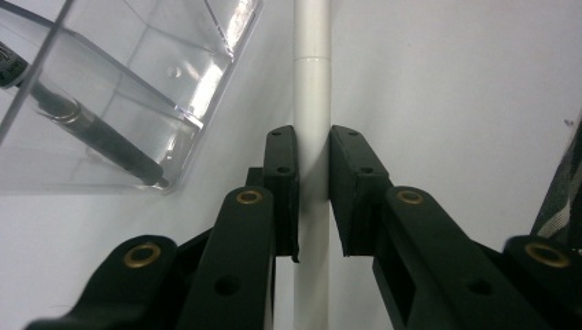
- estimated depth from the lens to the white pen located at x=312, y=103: 8.9cm
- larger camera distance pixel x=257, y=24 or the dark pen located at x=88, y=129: Pixel x=257, y=24
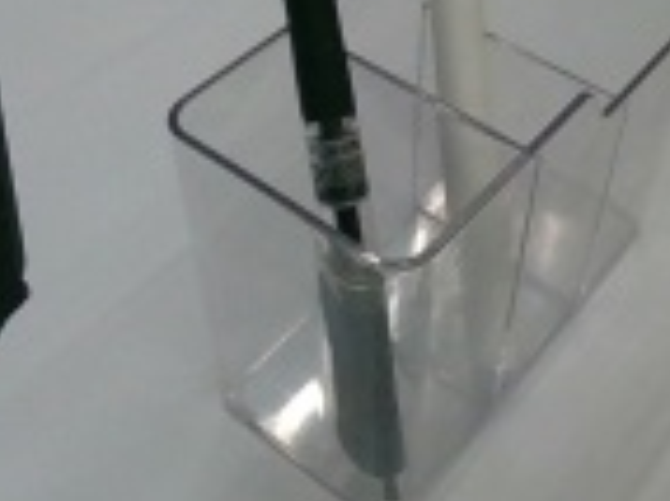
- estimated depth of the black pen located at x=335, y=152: 21.7cm
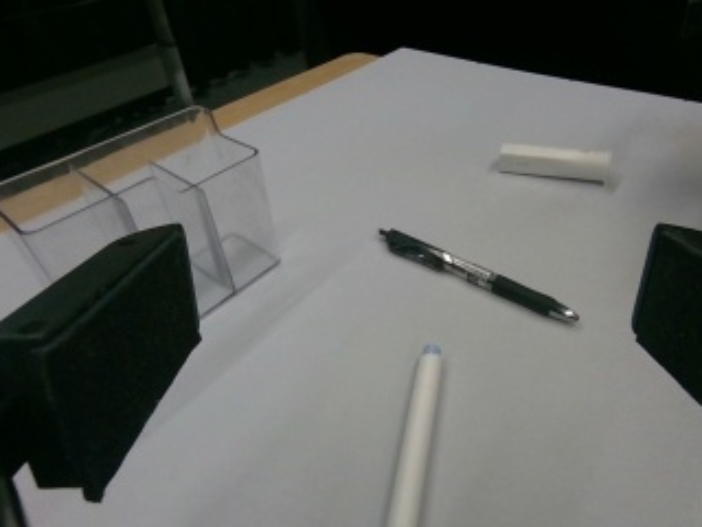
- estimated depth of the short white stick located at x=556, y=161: 38.5cm
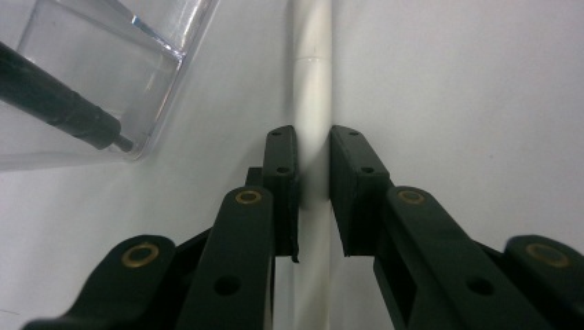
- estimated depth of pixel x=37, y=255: 11.4cm
